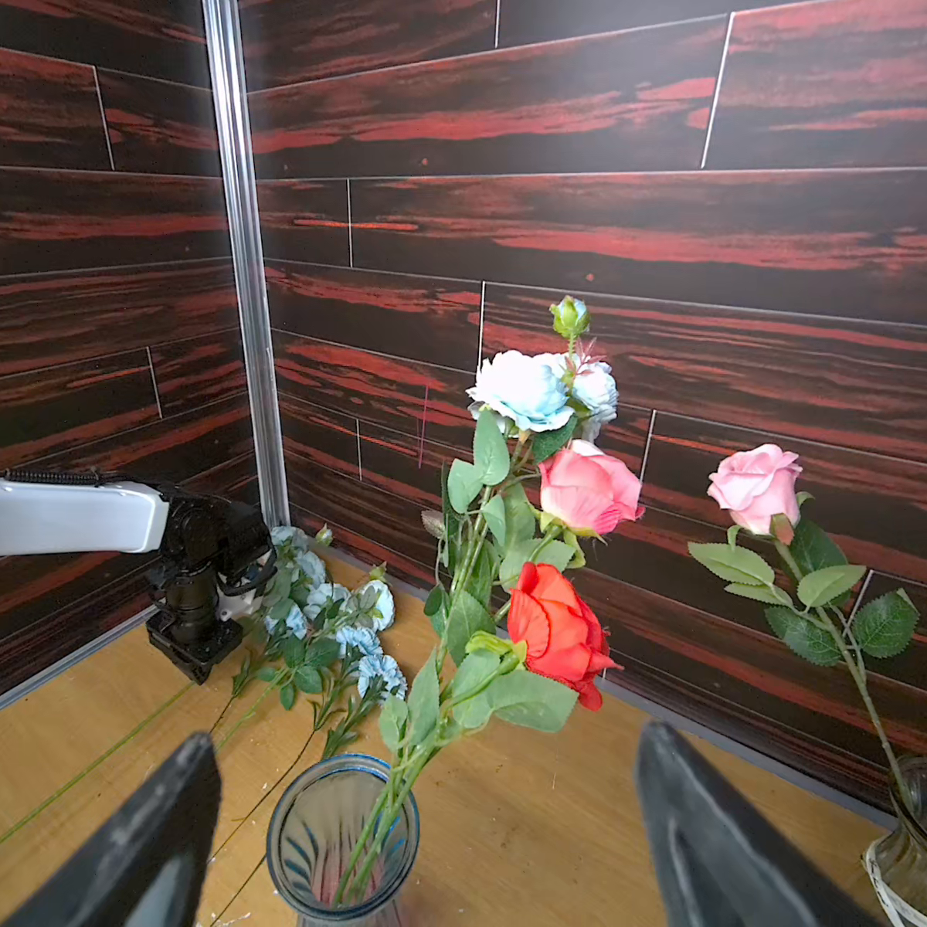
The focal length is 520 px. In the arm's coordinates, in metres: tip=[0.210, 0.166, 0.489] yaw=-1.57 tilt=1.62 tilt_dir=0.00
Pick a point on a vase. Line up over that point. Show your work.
Vase: pixel (323, 809)
Spot straight below the gripper: below the picture
Gap right in the picture ≈ -0.068 m
Gap up in the picture ≈ 0.188 m
Picture right, in the arm's axes = (cos(yaw), sin(yaw)) = (cos(-1.57), sin(-1.57)) = (0.001, -1.000)
Picture up, in the arm's axes = (-sin(yaw), cos(yaw)) = (1.000, 0.001)
Move = gap right × picture right + gap up × picture up = -0.068 × (0.001, -1.000) + 0.188 × (1.000, 0.001) = (0.188, 0.068) m
New position = tip + move = (0.210, 0.166) + (0.188, 0.068) = (0.398, 0.234) m
Length of the move = √(0.188² + 0.068²) = 0.200 m
Lined up before moving (within 0.02 m)? 0.200 ≥ 0.02, so no
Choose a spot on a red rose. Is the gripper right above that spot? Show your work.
Red rose: pixel (559, 629)
Spot straight below the gripper: below the picture
Gap right in the picture ≈ 0.084 m
Gap up in the picture ≈ 0.177 m
Picture right, in the arm's axes = (cos(yaw), sin(yaw)) = (cos(-1.57), sin(-1.57)) = (0.001, -1.000)
Picture up, in the arm's axes = (-sin(yaw), cos(yaw)) = (1.000, 0.001)
Move = gap right × picture right + gap up × picture up = 0.084 × (0.001, -1.000) + 0.177 × (1.000, 0.001) = (0.177, -0.084) m
New position = tip + move = (0.210, 0.166) + (0.177, -0.084) = (0.387, 0.082) m
Length of the move = √(0.177² + (-0.084)²) = 0.196 m
Lined up (within 0.02 m)? 0.196 ≥ 0.02, so no
